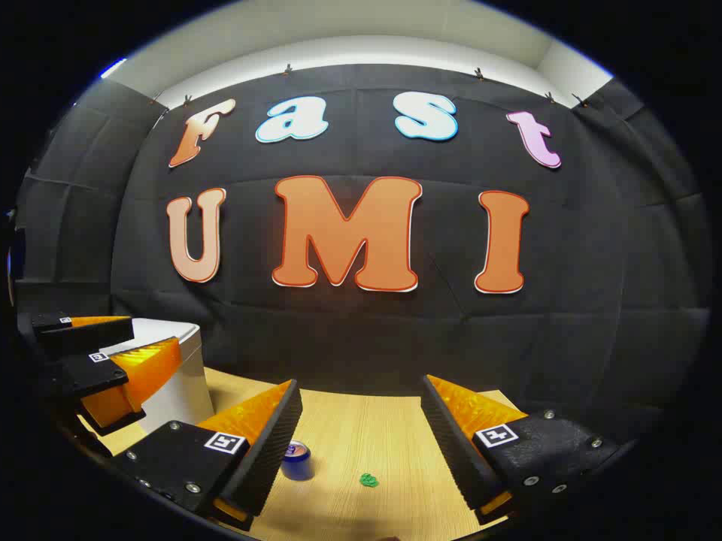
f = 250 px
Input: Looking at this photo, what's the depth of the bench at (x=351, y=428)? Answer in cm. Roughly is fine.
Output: 49 cm.
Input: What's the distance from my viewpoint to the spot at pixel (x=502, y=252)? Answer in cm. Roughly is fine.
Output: 58 cm.
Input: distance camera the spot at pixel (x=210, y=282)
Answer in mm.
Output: 620 mm.
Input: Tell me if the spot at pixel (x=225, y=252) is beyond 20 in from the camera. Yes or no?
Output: Yes.
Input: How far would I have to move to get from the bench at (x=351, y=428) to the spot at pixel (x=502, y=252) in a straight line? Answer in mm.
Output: 673 mm.
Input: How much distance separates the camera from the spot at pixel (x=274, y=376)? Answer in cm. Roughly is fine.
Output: 65 cm.
